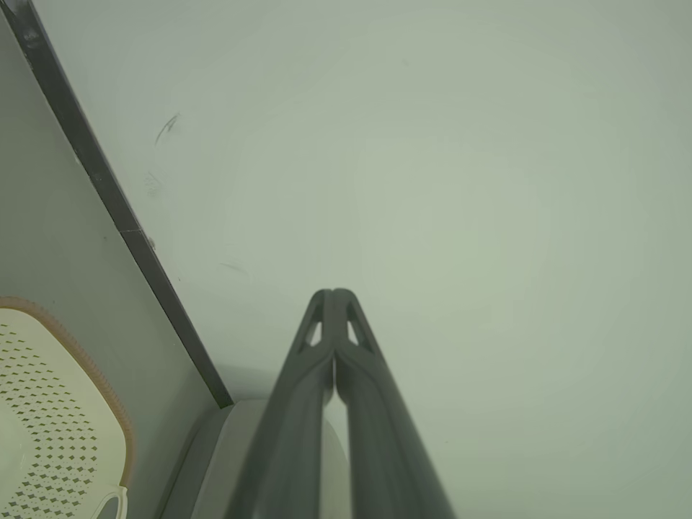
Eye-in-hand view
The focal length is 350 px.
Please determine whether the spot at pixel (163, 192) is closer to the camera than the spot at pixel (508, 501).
yes
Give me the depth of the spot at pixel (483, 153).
495 millimeters
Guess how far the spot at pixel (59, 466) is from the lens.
409 millimeters
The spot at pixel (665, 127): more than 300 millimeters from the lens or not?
yes
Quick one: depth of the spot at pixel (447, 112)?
468 millimeters
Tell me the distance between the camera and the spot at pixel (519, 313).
645 millimeters
